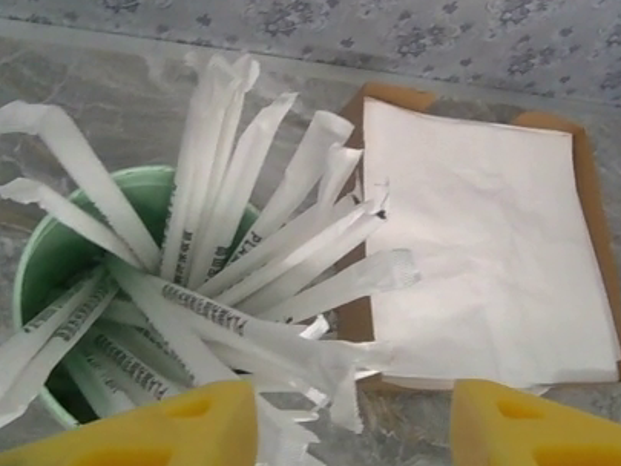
Would turning the camera left reduce the error in centring the mint cup at x=55, y=255?
A: yes
B: no
-> A
If a vertical line is drawn on the image halfway between the mint cup at x=55, y=255 and the brown cardboard carrier at x=356, y=327, is the mint cup at x=55, y=255 to its right or left?
A: left
B: right
-> A
If this were one lens of a stereo pair, which would show the smaller disparity between left and right images: the brown cardboard carrier at x=356, y=327 or the mint cup at x=55, y=255?
A: the mint cup
B: the brown cardboard carrier
-> B
